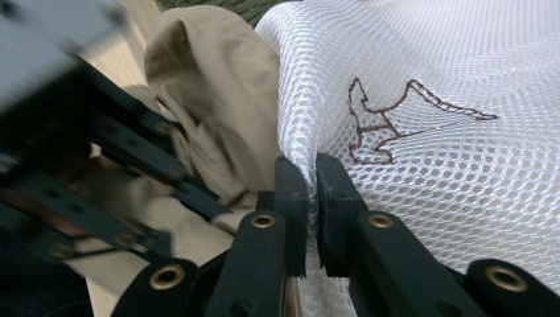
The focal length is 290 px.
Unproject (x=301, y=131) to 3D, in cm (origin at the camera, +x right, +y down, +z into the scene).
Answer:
(0.8, -1.0, 10.3)

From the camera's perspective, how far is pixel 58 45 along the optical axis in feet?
0.26

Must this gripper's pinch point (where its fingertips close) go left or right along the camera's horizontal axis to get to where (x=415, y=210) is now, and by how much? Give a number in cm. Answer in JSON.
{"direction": "right", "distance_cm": 4.1}

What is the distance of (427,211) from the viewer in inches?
4.13

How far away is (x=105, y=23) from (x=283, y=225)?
0.08 m

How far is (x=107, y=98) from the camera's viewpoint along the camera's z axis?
5.38 inches

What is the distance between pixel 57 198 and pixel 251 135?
0.09 metres

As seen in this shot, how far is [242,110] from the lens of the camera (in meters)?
0.15

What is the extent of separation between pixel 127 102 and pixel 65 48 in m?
0.07

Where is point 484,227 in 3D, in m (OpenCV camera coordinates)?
(0.074, 0.025, 0.103)

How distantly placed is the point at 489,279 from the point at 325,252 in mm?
37

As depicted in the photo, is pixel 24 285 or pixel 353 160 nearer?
pixel 353 160

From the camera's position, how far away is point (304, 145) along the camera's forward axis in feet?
0.33

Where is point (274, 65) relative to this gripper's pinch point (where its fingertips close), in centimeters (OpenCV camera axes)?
(-1.2, -5.6, 4.0)

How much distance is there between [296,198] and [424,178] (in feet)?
0.24

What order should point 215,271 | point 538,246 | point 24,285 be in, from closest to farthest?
point 215,271 → point 538,246 → point 24,285

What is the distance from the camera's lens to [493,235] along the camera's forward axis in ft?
0.33

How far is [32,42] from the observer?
0.08m

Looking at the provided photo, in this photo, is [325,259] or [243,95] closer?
[325,259]

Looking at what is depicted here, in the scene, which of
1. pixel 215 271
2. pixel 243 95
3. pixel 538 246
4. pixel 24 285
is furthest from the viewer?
pixel 24 285

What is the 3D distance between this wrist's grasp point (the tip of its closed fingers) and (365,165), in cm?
2.8

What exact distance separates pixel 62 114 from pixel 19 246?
24.6 centimetres

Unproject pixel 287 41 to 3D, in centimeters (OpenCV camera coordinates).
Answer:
(0.4, -5.8, 14.2)

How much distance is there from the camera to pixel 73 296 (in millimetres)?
267

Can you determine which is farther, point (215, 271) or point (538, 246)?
point (538, 246)

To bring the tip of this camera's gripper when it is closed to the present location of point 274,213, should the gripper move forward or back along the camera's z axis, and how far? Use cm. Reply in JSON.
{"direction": "back", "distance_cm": 3.8}

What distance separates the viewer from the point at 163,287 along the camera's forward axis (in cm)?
5.4
